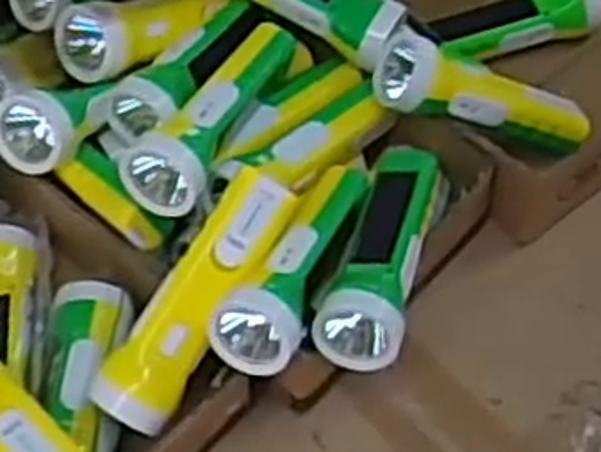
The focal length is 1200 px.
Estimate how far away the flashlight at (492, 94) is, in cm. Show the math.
Edges: (378, 61), (578, 145)
Actual span ~ 16.0 cm
Span in pixels = sqrt((578 - 378)**2 + (145 - 61)**2) = 217 px
Distance = focal length * actual span / span in pixels = 1200 * 16.0 / 217 = 88.5 cm
